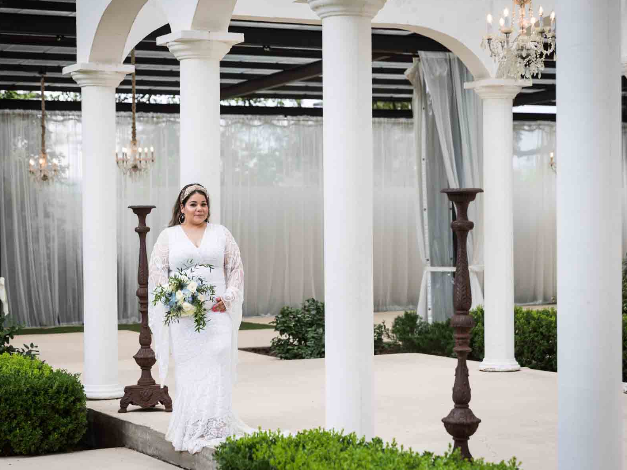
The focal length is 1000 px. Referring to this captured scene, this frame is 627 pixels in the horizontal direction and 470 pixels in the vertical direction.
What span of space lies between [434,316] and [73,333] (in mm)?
6542

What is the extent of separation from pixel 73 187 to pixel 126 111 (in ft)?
5.49

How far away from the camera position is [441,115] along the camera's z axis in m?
12.1

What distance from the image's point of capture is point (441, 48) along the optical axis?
12.1 m

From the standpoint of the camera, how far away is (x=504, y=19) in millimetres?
9807

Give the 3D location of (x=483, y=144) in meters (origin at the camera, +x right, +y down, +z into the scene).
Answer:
(1.83, -0.97, 10.77)

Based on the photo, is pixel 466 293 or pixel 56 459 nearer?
pixel 466 293

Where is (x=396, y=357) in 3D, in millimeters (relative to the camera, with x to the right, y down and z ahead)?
(966, 1430, 11673)

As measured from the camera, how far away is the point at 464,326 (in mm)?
5283

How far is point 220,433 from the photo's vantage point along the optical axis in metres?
6.33

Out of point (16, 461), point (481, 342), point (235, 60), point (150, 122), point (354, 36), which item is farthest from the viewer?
point (150, 122)

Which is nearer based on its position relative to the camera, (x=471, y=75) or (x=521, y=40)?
(x=521, y=40)

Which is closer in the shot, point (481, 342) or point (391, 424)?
point (391, 424)

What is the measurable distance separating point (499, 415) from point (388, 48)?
5531 millimetres

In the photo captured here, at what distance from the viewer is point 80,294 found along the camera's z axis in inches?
704

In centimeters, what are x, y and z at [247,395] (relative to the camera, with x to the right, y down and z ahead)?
(-58, 142, 880)

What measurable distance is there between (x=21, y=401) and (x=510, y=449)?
11.4ft

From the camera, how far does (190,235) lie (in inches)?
256

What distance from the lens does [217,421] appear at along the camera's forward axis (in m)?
6.33

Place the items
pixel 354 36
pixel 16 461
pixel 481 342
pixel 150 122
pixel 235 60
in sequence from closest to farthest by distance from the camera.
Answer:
1. pixel 354 36
2. pixel 16 461
3. pixel 481 342
4. pixel 235 60
5. pixel 150 122

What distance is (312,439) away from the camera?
195 inches

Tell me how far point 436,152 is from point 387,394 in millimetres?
4435

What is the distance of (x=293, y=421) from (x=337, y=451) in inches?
110
